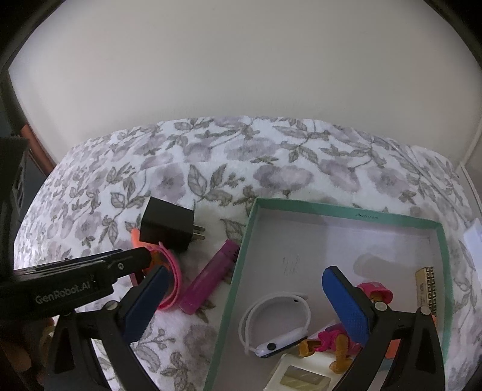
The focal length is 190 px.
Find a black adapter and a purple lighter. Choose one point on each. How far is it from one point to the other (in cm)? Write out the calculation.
Black adapter: pixel (168, 223), depth ≈ 16.2 cm
Purple lighter: pixel (199, 289), depth ≈ 15.5 cm
Difference in the image plane ≈ 6.7 cm
Depth difference = 16.2 - 15.5 = 0.7 cm
Total distance = sqrt(difference in the image plane^2 + depth difference^2) = sqrt(6.7^2 + 0.7^2) = 6.7 cm
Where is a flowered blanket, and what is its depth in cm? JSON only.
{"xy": [211, 166], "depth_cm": 24.1}
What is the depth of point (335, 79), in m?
0.235
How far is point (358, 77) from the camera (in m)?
0.214
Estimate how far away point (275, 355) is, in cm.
11.8
